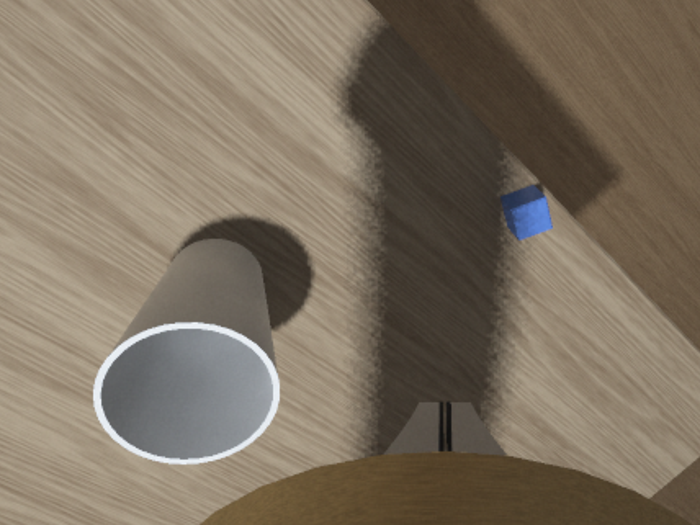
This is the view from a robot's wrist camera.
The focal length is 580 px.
Does the extended centerline of the gripper come within 3.7 centimetres of the block? Answer in JSON.
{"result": false}
Does the extended centerline of the gripper come within 4.3 centimetres of the spot at (x=342, y=208)? Answer in JSON.
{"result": false}
Is the cup at a distance of less than 50 centimetres from the tips of the gripper fingers? Answer in JSON.
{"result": true}
